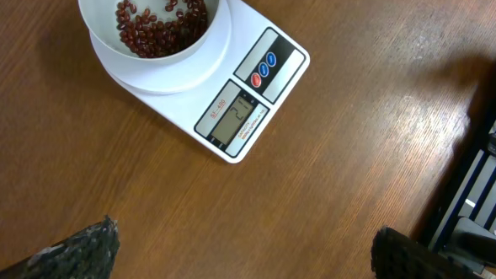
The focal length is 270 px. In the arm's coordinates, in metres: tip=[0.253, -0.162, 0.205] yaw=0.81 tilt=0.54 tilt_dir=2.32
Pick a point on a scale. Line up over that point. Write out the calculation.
Scale: pixel (218, 93)
Where the gripper would land: (241, 188)
Gap right in the image ≈ -0.026 m
Gap up in the image ≈ 0.102 m
Image right, in the arm's axes = (cos(yaw), sin(yaw)) = (cos(0.81), sin(0.81)) = (0.689, 0.724)
Image up, in the arm's axes = (-sin(yaw), cos(yaw)) = (-0.724, 0.689)
Move = gap right * image right + gap up * image up = -0.026 * (0.689, 0.724) + 0.102 * (-0.724, 0.689) = (-0.092, 0.051) m
New position = tip + move = (0.253, -0.162) + (-0.092, 0.051) = (0.161, -0.111) m
Length of the move = sqrt((-0.092)^2 + 0.051^2) = 0.105 m
Lined up already (within 0.02 m)? 0.105 >= 0.02, so no
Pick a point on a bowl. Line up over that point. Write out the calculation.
Bowl: pixel (106, 29)
Where the gripper would land: (241, 188)
Gap right in the image ≈ -0.127 m
Gap up in the image ≈ 0.150 m
Image right, in the arm's axes = (cos(yaw), sin(yaw)) = (cos(0.81), sin(0.81)) = (0.689, 0.724)
Image up, in the arm's axes = (-sin(yaw), cos(yaw)) = (-0.724, 0.689)
Move = gap right * image right + gap up * image up = -0.127 * (0.689, 0.724) + 0.150 * (-0.724, 0.689) = (-0.196, 0.011) m
New position = tip + move = (0.253, -0.162) + (-0.196, 0.011) = (0.057, -0.151) m
Length of the move = sqrt((-0.196)^2 + 0.011^2) = 0.196 m
Lined up already (within 0.02 m)? 0.196 >= 0.02, so no
